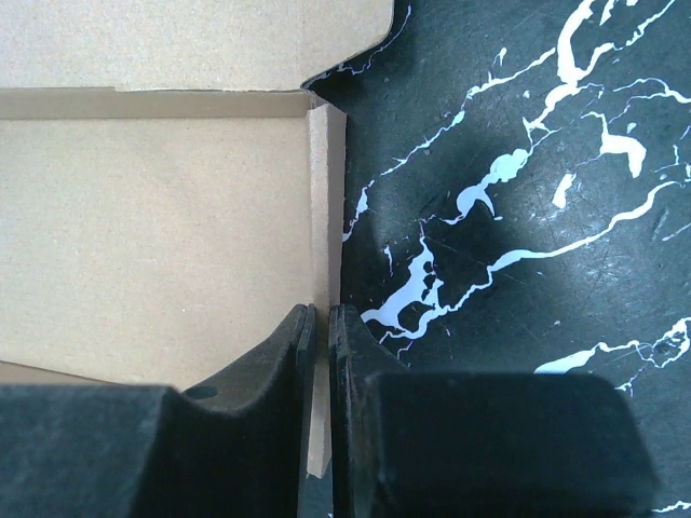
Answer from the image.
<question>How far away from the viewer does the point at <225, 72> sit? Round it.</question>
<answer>13 centimeters, roughly.</answer>
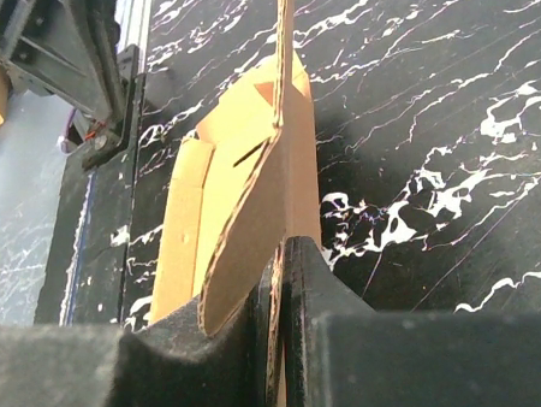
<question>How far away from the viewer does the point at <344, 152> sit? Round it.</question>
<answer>33 centimeters, roughly.</answer>
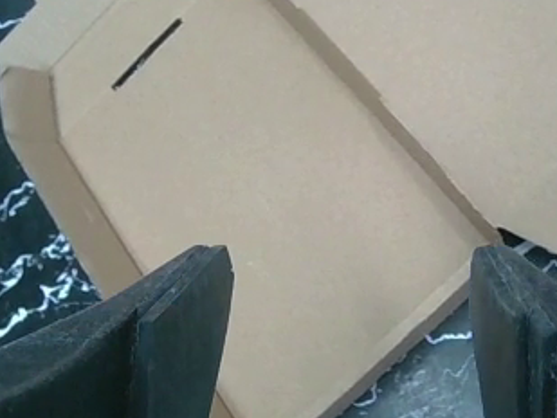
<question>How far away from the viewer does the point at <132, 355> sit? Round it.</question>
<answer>10 centimeters, roughly.</answer>
